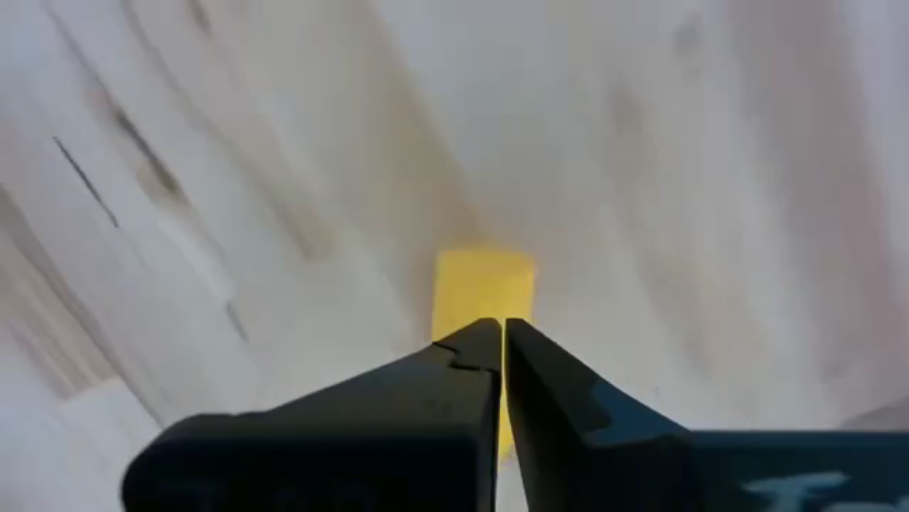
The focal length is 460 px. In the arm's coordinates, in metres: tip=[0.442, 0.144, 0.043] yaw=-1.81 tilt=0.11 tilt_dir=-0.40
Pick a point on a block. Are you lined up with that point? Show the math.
Block: at (483, 285)
Going straight down, the gripper lands at: (488, 289)
Offset right in the image ≈ -0.001 m
Offset up in the image ≈ 0.002 m
Image right, in the arm's axes = (cos(yaw), sin(yaw)) = (cos(-1.81), sin(-1.81)) = (-0.237, -0.972)
Image up, in the arm's axes = (-sin(yaw), cos(yaw)) = (0.972, -0.237)
Move = offset right × image right + offset up × image up = -0.001 × (-0.237, -0.972) + 0.002 × (0.972, -0.237) = (0.002, 0.000) m
New position = tip + move = (0.442, 0.144) + (0.002, 0.000) = (0.444, 0.144) m
Distance to move = √(0.002² + 0.000²) = 0.002 m
Lined up (within 0.02 m)? 0.002 < 0.02, so yes
